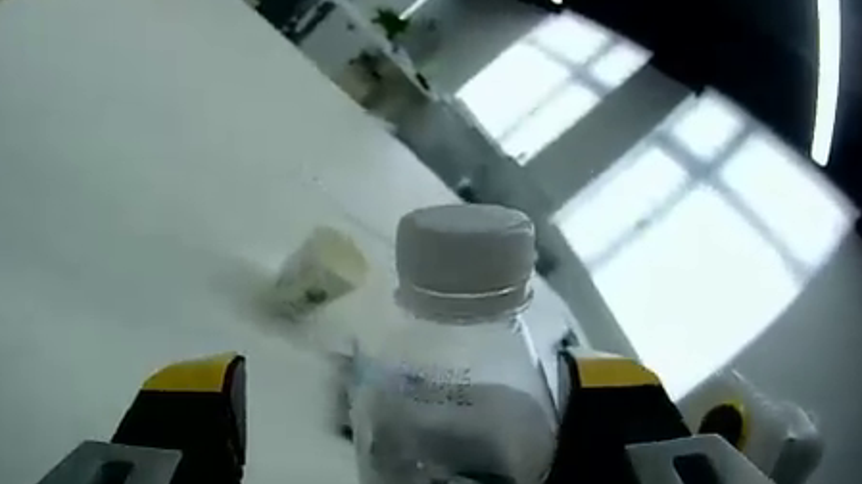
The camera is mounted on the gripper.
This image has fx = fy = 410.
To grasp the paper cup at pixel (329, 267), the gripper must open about 0.055 meters.
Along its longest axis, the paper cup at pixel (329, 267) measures 0.100 meters.
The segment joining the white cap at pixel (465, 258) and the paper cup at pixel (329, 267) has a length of 0.281 meters.
